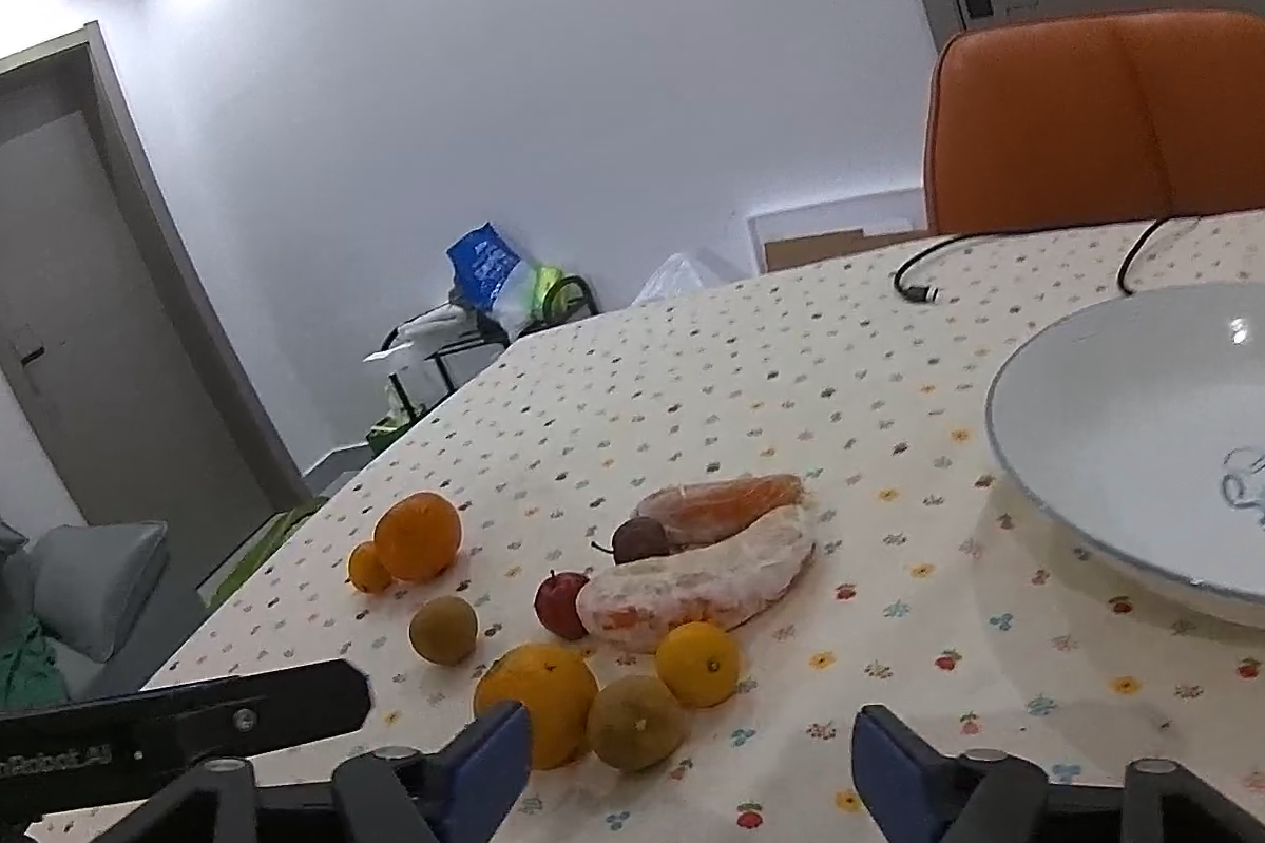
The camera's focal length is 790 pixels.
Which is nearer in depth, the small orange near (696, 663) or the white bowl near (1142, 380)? The small orange
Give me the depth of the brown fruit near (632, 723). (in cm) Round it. 21 cm
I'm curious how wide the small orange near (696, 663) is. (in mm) 25 mm
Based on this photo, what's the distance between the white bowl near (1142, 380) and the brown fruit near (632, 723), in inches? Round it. 9 in
